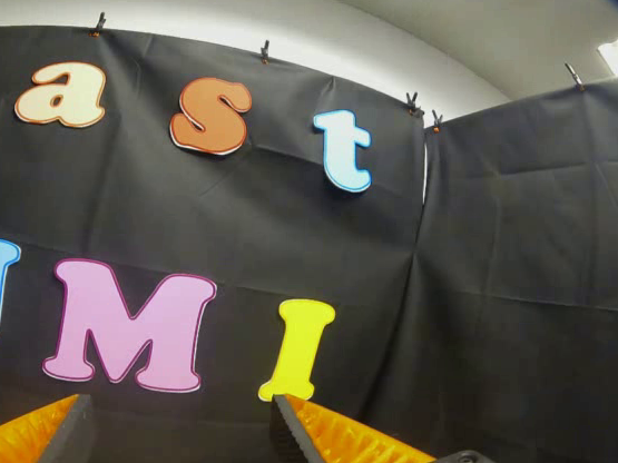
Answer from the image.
Input: Quick one: how much further out is the surface at (x=160, y=151) than the surface at (x=41, y=393)? [inches] Number only.
Output: 9.9
Input: Please give distance of the surface at (x=41, y=393) from the surface at (x=160, y=151). [inches] Number only.
Output: 27.5
Input: Find the distance between the surface at (x=304, y=60) and the camera. [inches] Number only.
Output: 43.9
Input: Which one is deeper in the image, the surface at (x=484, y=284) or the surface at (x=130, y=265)?
Output: surface at (x=484, y=284)
Input: Camera distance of the surface at (x=271, y=225)? [inches] Number only.
Output: 34.5
Input: Can you estimate how far the surface at (x=271, y=225) is from the surface at (x=304, y=60)? [inches] Number only.
Output: 27.2
Input: What's the camera's distance to the surface at (x=71, y=27)? [inches] Number only.
Output: 29.4
